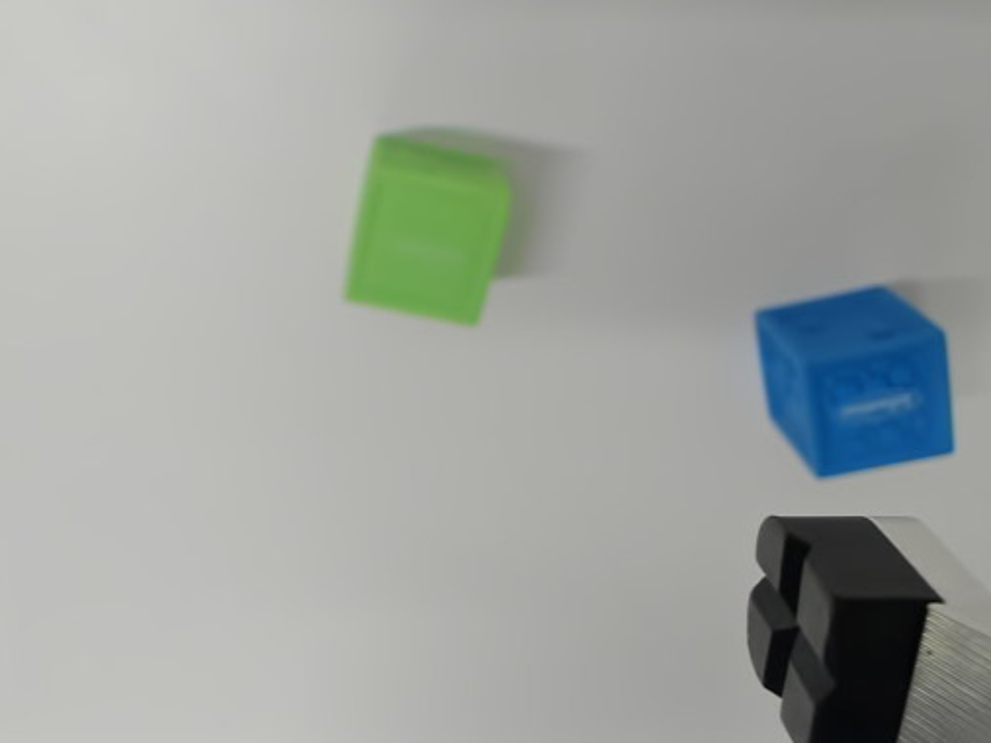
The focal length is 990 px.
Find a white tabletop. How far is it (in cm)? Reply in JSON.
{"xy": [94, 196], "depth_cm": 42.5}
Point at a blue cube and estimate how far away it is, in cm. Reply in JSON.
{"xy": [853, 380], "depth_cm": 38.3}
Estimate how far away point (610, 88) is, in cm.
40.3
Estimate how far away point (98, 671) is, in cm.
50.5
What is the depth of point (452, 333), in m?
0.439
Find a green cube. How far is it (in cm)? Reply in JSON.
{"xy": [427, 231], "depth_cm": 37.1}
